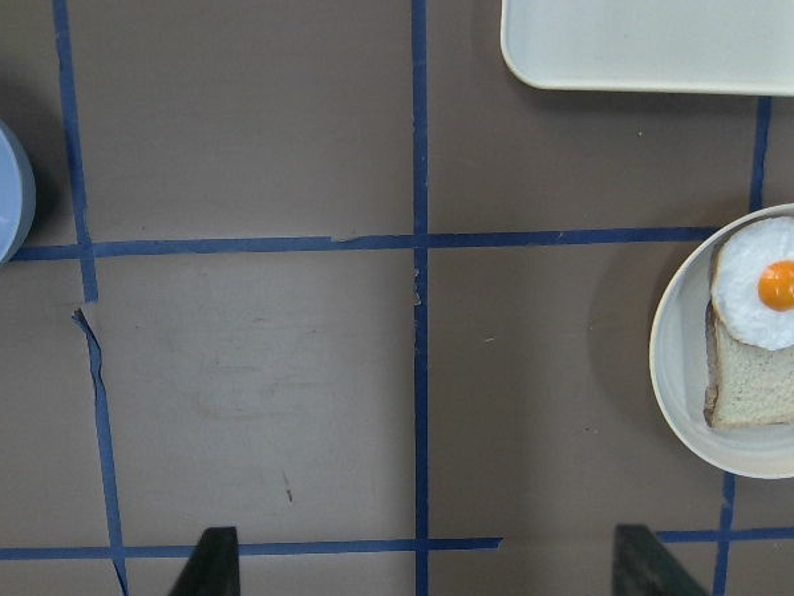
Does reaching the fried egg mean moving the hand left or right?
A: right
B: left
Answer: A
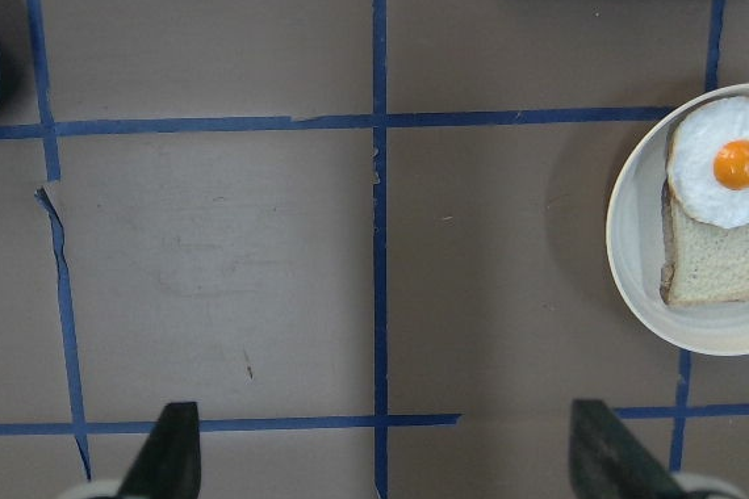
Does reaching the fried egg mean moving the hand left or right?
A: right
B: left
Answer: A
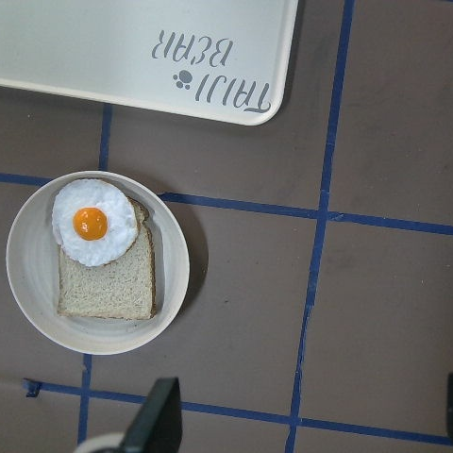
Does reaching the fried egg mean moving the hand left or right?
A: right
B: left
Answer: B
